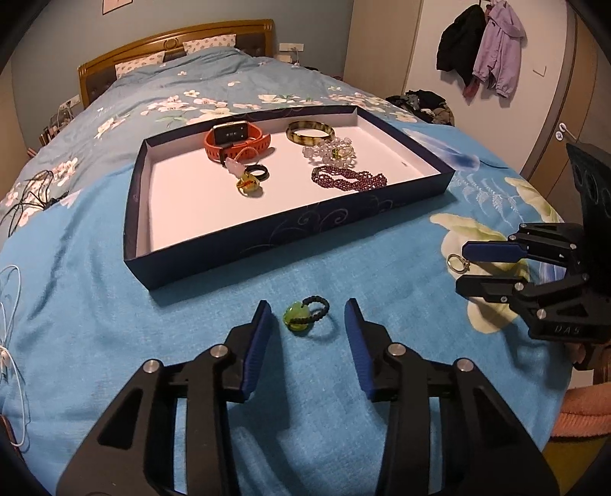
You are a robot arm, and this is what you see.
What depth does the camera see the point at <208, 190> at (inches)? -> around 7.5in
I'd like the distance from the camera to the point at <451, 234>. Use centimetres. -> around 18.6cm
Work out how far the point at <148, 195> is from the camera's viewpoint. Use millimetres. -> around 182mm
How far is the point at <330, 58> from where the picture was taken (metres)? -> around 1.912m
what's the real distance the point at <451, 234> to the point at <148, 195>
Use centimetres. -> around 28.4cm
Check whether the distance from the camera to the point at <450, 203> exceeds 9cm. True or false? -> true
